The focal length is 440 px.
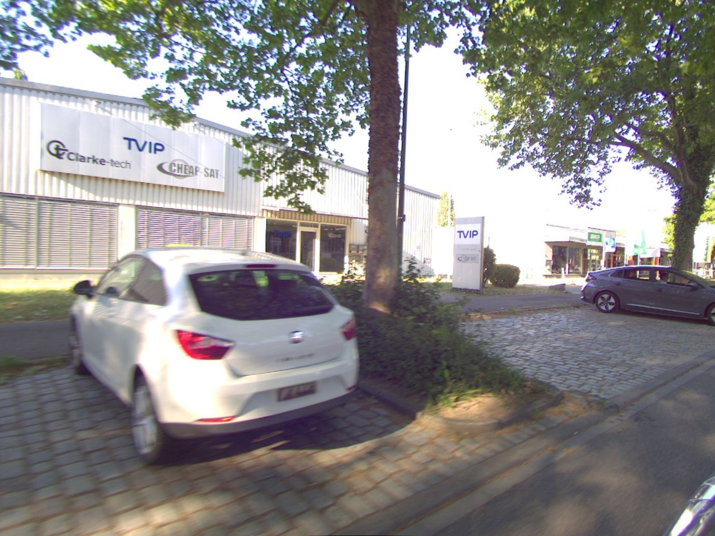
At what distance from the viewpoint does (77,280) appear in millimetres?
4327

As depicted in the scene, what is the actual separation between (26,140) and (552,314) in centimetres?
1646

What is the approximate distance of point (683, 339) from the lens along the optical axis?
8639 millimetres

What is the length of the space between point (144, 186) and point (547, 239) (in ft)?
99.3

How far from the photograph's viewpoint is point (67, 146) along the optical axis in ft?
48.0

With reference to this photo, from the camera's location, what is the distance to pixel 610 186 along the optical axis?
64.7ft

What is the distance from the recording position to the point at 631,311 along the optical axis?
13.0m

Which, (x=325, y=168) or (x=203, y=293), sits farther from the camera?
(x=325, y=168)

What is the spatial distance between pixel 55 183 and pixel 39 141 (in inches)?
51.1

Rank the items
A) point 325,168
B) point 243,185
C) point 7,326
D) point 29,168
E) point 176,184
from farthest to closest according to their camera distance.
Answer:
point 243,185
point 176,184
point 29,168
point 325,168
point 7,326

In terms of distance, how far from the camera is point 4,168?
13.7m

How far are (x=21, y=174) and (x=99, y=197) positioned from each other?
221cm

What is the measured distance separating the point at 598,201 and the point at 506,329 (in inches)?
528

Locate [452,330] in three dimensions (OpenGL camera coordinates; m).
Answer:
(1.78, -1.12, -8.30)

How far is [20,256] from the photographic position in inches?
553

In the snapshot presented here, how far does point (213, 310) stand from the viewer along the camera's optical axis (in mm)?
2934

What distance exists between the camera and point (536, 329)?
901 cm

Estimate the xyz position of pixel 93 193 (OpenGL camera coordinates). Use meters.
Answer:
(-9.04, 2.45, -15.24)

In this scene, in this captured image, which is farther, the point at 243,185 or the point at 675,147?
the point at 243,185

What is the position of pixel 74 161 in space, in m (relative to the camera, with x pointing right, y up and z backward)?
(-9.37, 3.40, -14.77)

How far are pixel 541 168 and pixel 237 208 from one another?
1272cm

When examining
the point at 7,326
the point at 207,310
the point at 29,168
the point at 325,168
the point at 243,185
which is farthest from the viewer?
the point at 243,185

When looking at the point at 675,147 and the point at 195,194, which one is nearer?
the point at 675,147
